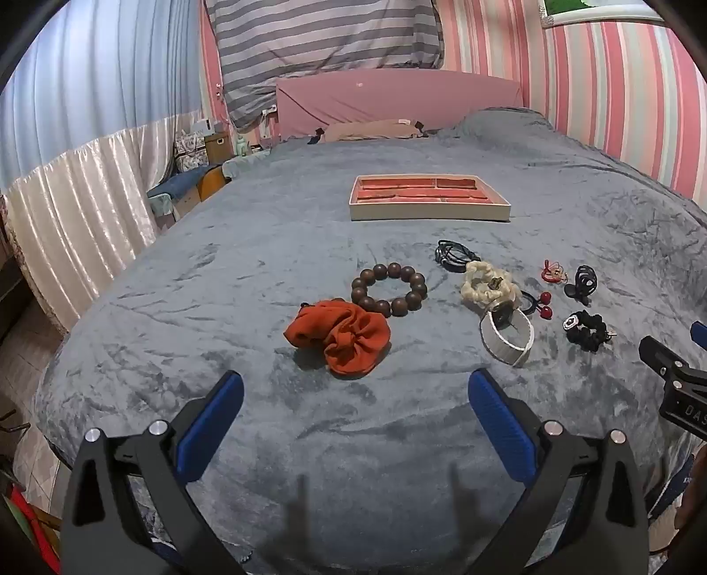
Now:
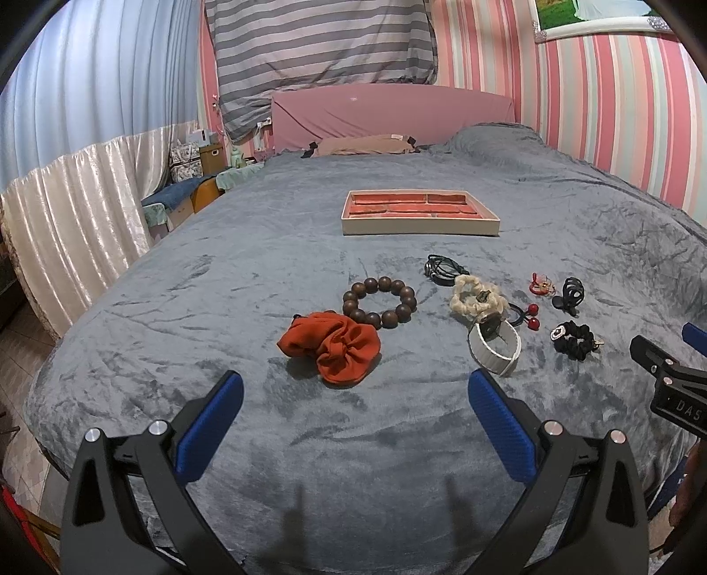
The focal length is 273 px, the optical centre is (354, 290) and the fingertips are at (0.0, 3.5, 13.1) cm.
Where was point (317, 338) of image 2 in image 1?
[325, 328]
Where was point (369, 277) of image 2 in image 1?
[378, 264]
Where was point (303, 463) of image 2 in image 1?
[309, 457]
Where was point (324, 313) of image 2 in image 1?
[332, 302]
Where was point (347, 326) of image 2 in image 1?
[355, 315]
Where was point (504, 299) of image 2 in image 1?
[517, 287]
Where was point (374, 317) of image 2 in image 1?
[383, 305]
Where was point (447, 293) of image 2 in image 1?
[458, 279]
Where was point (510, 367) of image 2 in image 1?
[522, 357]
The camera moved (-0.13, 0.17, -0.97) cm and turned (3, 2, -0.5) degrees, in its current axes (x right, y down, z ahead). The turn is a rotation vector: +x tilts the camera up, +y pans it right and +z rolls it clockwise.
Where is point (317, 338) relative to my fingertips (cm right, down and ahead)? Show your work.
Same point in image 1: (325, 328)
Lens distortion: small
With the camera's turn undone = (325, 328) rotated by (-3, -2, 0.5) degrees = (315, 343)
Disparity in y = 343 - 338 = 5 px, too small to triangulate
Depth by eye ≈ 23.7 cm
Right of the camera = (x - centre x) · depth / focal length = (317 - 354) · 23.7 / 273 = -3.2 cm
Down from the camera = (y - centre y) · depth / focal length = (338 - 290) · 23.7 / 273 = 4.2 cm
From the fingertips = (right, down, depth) - fingertips = (-3.2, 4.2, 23.7) - (0.0, 3.5, 13.1) = (-3.2, 0.7, 10.6) cm
Would closing now pinch that exact spot? no
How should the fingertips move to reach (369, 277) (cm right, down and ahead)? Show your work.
Same point in image 1: (378, 264)
Lens distortion: small
With the camera's turn undone = (378, 264) rotated by (-3, -2, 0.5) degrees = (369, 279)
Disparity in y = 279 - 277 = 2 px, too small to triangulate
Depth by eye ≈ 37.9 cm
Right of the camera = (x - centre x) · depth / focal length = (369 - 354) · 37.9 / 273 = 2.1 cm
Down from the camera = (y - centre y) · depth / focal length = (277 - 290) · 37.9 / 273 = -1.8 cm
From the fingertips = (right, down, depth) - fingertips = (2.1, -1.8, 37.9) - (0.0, 3.5, 13.1) = (2.1, -5.3, 24.8) cm
Would closing now pinch that exact spot? no
